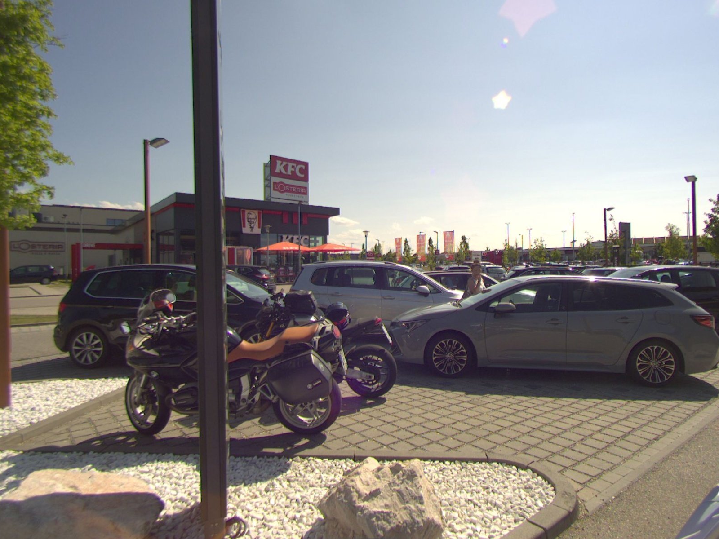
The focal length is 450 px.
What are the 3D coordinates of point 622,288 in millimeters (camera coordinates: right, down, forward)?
(3675, 251, 6115)

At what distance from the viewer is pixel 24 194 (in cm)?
333

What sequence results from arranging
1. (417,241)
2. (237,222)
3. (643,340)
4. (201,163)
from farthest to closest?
(417,241) > (237,222) > (643,340) > (201,163)

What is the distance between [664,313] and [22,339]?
12.2m

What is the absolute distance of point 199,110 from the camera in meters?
2.27

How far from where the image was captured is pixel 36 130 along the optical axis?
323 cm

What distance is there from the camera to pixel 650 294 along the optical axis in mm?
6255

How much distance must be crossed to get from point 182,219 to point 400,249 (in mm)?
47439

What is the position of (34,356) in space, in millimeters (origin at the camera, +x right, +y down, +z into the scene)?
(-5698, 1477, 8037)

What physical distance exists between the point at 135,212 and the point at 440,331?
70.3 m

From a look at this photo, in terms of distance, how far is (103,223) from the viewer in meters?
64.5

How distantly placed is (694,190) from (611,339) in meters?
22.3

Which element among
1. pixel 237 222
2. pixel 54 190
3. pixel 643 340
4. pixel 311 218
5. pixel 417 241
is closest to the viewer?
pixel 54 190

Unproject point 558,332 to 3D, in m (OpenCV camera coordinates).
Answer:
(2.69, 0.82, 5.96)

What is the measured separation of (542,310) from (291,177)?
73.9 metres

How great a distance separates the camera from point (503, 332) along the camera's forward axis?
6.06 metres

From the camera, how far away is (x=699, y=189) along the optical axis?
22.5m

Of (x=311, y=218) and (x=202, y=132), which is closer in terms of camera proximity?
(x=202, y=132)

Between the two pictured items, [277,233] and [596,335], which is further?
[277,233]

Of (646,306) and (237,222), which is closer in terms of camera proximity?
(646,306)

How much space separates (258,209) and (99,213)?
38.0 metres

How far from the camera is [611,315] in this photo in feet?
19.3

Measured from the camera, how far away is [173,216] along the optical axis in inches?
1355
